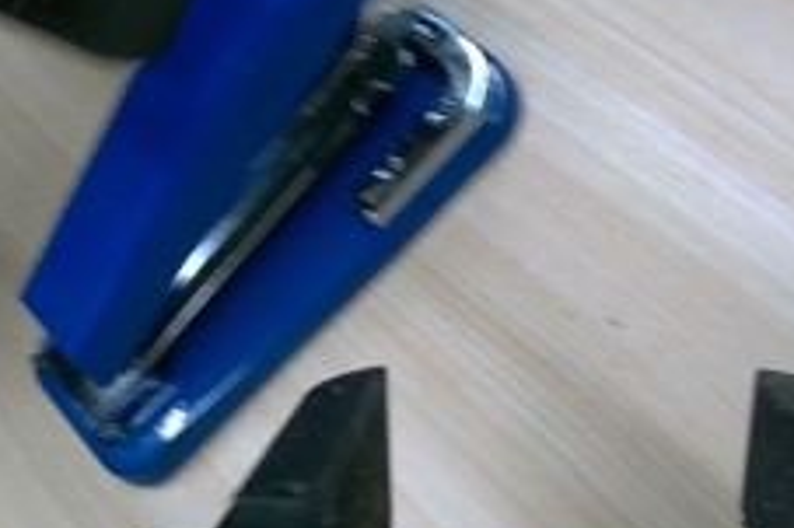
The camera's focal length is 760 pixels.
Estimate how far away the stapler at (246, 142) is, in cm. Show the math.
Real span ≈ 9.9 cm
Edge pixels: (64, 207), (486, 58)
Span in the image = sqrt((486 - 64)^2 + (207 - 58)^2) = 448 px
Distance = focal length * real span / span in the image = 760 * 9.9 / 448 = 16.8 cm
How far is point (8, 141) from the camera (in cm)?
22.2
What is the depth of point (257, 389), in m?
0.184
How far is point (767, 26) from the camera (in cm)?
17.5
